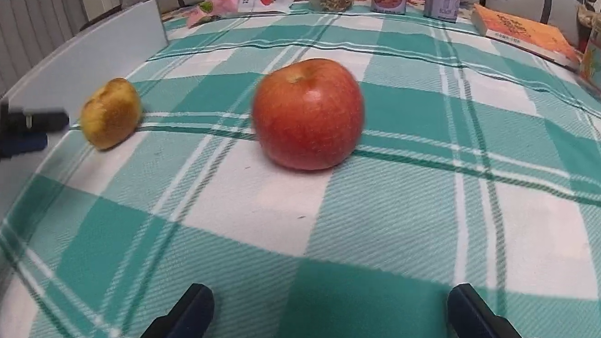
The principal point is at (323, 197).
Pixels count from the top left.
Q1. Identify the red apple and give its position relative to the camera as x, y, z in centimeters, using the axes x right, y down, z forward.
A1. (-1.0, -4.5, 13.2)

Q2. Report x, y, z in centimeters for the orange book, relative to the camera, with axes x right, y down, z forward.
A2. (36.0, -31.5, 34.3)

